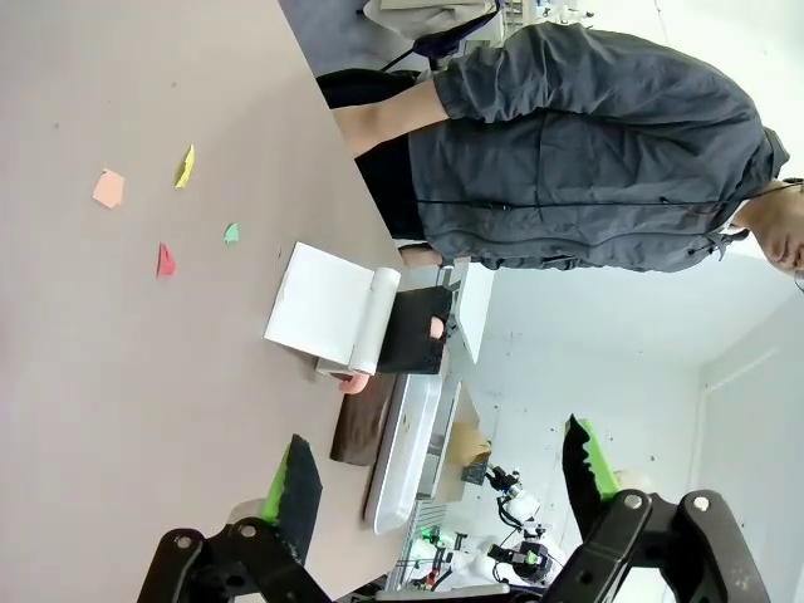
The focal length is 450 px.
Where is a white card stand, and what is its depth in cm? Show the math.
Location: (333, 304)
Edges: (276, 297), (386, 329)
Span in pixels = sqrt((386 - 276)**2 + (329 - 297)**2) = 115 px
Actual span ~ 11.3 cm
Depth = focal length * actual span / span in pixels = 450 * 11.3 / 115 = 44.2 cm
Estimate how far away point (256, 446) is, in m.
0.427
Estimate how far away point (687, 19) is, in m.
1.671
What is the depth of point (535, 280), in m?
3.960
